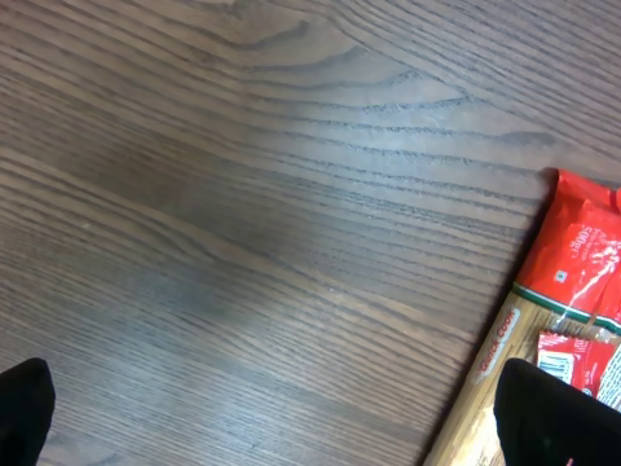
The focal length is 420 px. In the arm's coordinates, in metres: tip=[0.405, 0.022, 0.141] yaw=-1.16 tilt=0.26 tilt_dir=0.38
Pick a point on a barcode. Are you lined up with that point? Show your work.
Barcode: at (555, 363)
Going straight down, the gripper lands at: (264, 243)
Error right in the image ≈ 0.150 m
Error up in the image ≈ -0.053 m
Image right, in the arm's axes = (cos(yaw), sin(yaw)) = (cos(-1.16), sin(-1.16)) = (0.399, -0.917)
Image up, in the arm's axes = (-sin(yaw), cos(yaw)) = (0.917, 0.399)
Move = error right × image right + error up × image up = 0.150 × (0.399, -0.917) + (-0.053) × (0.917, 0.399) = (0.011, -0.159) m
Goal = tip + move = (0.405, 0.022) + (0.011, -0.159) = (0.416, -0.137) m
Distance to move = √(0.011² + (-0.159)²) = 0.159 m
Lined up (within 0.02 m)? 0.159 ≥ 0.02, so no
